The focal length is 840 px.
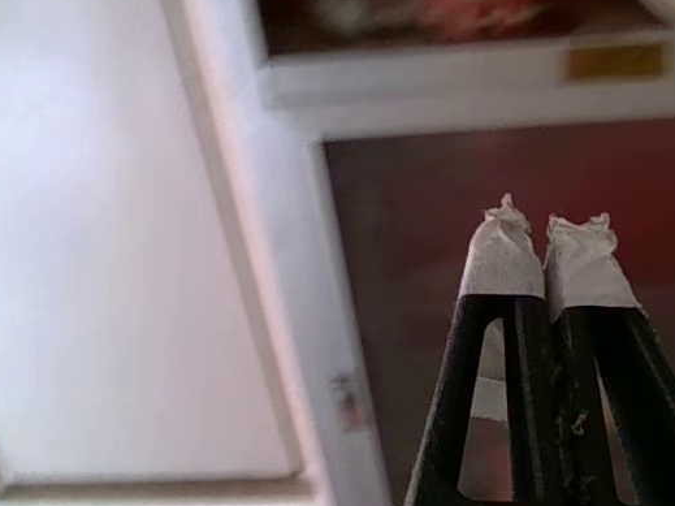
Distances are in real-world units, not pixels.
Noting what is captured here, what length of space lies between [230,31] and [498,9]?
238 millimetres

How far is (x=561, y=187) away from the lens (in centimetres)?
79.6

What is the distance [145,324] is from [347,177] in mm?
544

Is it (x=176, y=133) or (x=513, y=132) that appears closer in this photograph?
(x=513, y=132)

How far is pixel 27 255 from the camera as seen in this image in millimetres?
1226

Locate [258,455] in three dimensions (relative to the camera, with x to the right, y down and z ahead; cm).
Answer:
(-12.1, 32.4, 137.8)

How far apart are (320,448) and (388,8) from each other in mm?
525

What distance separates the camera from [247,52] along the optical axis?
777 millimetres

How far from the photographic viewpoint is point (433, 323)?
2.999 feet

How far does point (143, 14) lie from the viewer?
1.010 metres

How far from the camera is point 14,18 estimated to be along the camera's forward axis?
103.9 cm

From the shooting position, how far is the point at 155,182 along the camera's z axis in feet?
3.704

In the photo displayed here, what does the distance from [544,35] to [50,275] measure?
2.590 feet

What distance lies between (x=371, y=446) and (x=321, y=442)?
2.35 inches

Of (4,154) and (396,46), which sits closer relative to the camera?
(396,46)

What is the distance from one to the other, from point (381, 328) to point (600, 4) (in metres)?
0.402

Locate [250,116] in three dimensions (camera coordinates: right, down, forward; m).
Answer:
(-0.077, -0.126, 0.812)

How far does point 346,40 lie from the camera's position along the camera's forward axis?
2.720 ft

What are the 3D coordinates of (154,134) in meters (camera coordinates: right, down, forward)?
(-0.219, -0.144, 1.091)

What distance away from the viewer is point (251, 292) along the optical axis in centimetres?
120.1

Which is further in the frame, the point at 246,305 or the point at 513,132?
the point at 246,305
